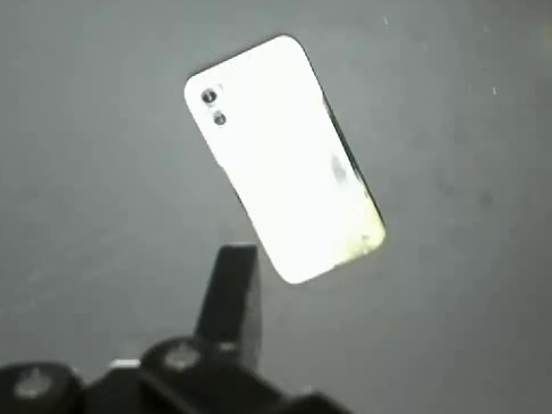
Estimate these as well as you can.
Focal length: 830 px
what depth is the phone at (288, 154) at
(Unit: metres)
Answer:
Maybe 0.515 metres.
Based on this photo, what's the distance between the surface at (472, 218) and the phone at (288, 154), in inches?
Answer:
Roughly 5.1 inches.
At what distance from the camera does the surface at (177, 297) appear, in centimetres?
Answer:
Somewhere near 55.4 centimetres.
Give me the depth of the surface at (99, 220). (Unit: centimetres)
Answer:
53.3 centimetres, roughly.
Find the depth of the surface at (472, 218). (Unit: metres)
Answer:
Depth: 0.538 metres.
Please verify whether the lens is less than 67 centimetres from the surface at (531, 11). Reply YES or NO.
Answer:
YES
